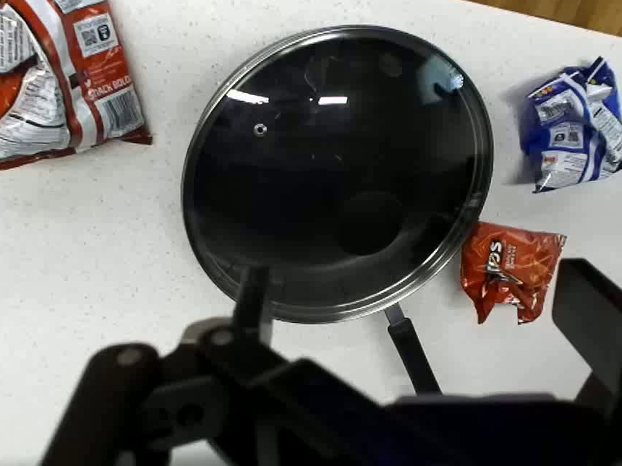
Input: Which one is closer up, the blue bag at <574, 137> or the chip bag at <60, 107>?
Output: chip bag
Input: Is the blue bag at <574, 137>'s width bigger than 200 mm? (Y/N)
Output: N
